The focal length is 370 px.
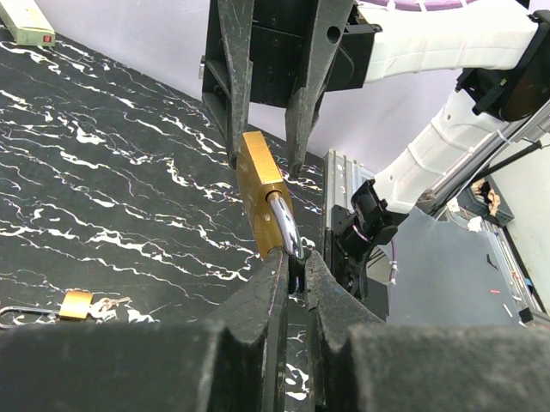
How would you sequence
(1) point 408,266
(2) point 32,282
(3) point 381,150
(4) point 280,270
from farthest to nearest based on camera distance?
(3) point 381,150 > (1) point 408,266 > (2) point 32,282 > (4) point 280,270

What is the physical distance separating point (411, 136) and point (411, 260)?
286 mm

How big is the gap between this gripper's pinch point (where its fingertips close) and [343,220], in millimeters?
577

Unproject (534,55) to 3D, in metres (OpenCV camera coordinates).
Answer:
(0.277, -0.162, 0.376)

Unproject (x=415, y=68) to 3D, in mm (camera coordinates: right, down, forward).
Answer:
(142, -139, 365)

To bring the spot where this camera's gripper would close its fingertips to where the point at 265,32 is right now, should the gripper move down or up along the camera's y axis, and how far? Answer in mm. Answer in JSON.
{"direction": "up", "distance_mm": 123}

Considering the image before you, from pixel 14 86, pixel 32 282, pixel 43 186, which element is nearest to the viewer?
pixel 32 282

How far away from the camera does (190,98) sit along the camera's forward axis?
30.69 inches

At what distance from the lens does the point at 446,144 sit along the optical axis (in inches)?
18.99

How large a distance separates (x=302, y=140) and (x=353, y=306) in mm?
129

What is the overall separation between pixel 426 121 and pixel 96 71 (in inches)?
26.45

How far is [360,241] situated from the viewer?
62.4 centimetres

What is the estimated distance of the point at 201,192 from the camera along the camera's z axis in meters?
0.619

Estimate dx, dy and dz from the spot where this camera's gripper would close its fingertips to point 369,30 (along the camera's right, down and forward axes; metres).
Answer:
(0.074, -0.171, 0.167)

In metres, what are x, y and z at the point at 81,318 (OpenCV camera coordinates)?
(-0.206, 0.120, 0.409)

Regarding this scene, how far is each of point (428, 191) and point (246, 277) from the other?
22.59 inches

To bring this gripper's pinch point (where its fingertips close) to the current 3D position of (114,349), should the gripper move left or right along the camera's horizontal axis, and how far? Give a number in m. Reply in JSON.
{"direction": "left", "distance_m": 0.023}

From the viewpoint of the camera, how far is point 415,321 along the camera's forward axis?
0.638m

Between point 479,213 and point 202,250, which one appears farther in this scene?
point 479,213

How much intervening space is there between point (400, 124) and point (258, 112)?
31.8 cm

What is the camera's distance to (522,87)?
1.325 feet

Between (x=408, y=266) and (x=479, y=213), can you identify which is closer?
(x=408, y=266)

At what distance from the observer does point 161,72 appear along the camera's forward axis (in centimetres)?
77.9

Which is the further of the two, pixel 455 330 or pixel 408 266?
pixel 408 266

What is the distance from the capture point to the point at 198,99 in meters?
0.785

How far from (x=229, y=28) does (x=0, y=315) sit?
0.378 metres

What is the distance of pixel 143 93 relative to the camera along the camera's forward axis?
722mm
